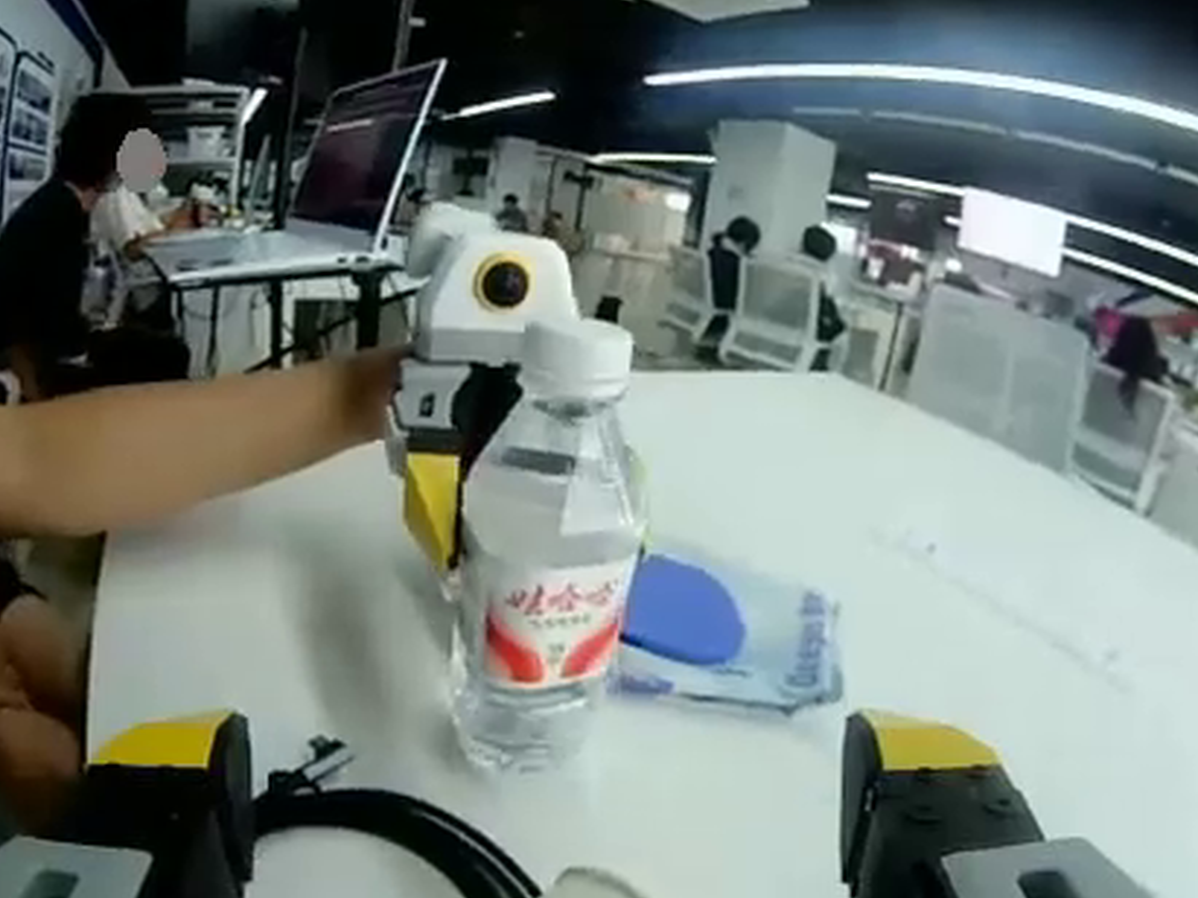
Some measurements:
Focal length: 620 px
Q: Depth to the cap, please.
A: Somewhere near 17 cm.
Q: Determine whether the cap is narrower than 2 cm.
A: no
